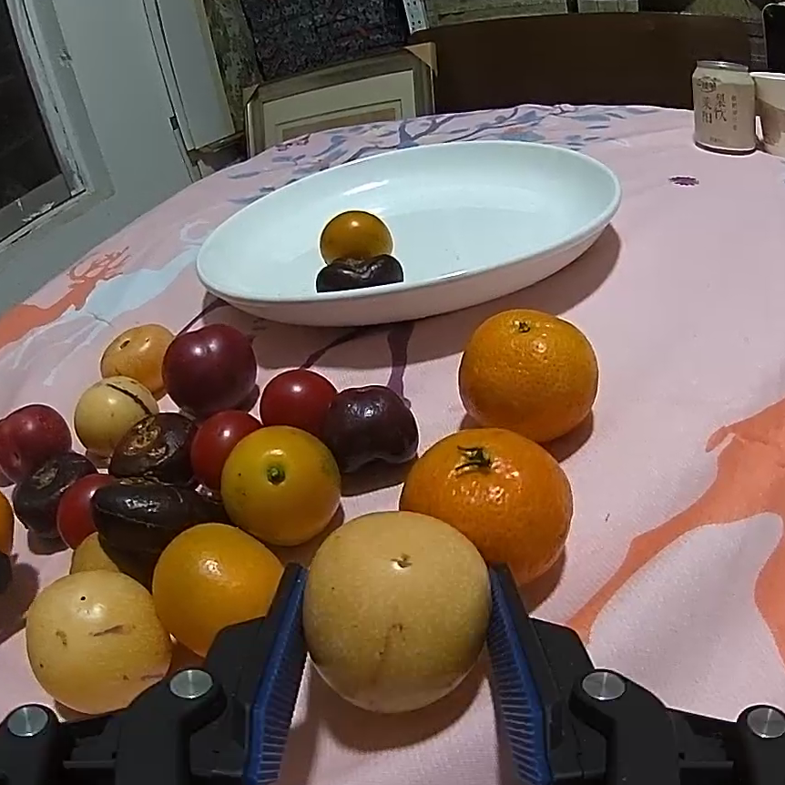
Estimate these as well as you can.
If the camera's view of one object were obstructed by the other after lining them up, which would be doing the obstructing, the pale yellow fruit near (398,599) or the paper cup?
Options: the paper cup | the pale yellow fruit
=> the pale yellow fruit
To spot the paper cup near the end of an edge-to-edge sweep of the photo, should the sweep begin at the left or right edge?
Options: left | right
=> left
After rotating the frame by 180°, which direction from the pale yellow fruit near (398,599), left or right, would you look to find the paper cup?
Options: left | right
=> left
